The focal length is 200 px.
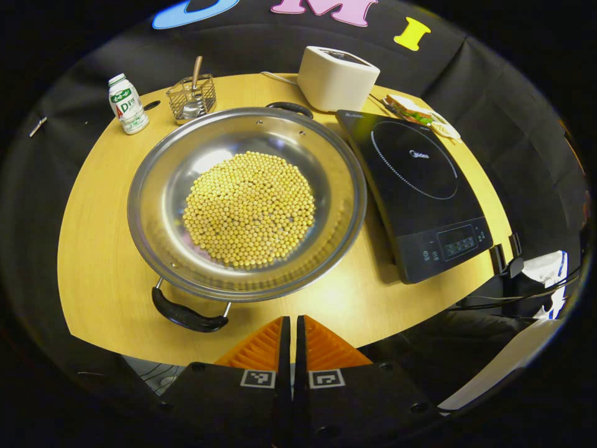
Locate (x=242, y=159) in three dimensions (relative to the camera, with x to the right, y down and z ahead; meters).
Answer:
(-0.081, -0.105, 0.269)

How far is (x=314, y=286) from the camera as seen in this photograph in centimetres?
22.8

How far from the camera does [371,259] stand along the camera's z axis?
0.25 metres

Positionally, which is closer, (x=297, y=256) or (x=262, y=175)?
(x=297, y=256)

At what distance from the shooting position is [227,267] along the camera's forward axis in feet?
0.70

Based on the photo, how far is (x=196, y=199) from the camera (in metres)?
0.24

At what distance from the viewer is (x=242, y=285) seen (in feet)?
0.62

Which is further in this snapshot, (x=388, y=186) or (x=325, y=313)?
(x=388, y=186)

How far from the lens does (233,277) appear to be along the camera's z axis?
0.668ft

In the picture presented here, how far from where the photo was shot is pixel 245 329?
7.65 inches

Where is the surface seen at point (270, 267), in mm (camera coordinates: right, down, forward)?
(-32, 56, 219)

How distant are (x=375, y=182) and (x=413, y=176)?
0.256 feet

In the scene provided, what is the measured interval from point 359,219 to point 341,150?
0.10 m

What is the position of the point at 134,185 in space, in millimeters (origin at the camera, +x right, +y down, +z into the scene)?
(-198, -54, 177)

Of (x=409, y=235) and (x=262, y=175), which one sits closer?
(x=409, y=235)

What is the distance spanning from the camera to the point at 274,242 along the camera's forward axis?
0.23 metres

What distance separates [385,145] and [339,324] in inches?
12.05

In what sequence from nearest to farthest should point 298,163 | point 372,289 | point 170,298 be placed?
point 170,298
point 372,289
point 298,163

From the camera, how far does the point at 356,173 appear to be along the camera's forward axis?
0.724 feet

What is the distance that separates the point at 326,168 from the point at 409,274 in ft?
0.60

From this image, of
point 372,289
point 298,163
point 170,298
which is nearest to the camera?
point 170,298

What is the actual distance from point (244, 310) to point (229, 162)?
224 millimetres

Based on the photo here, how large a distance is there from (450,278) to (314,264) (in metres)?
0.26
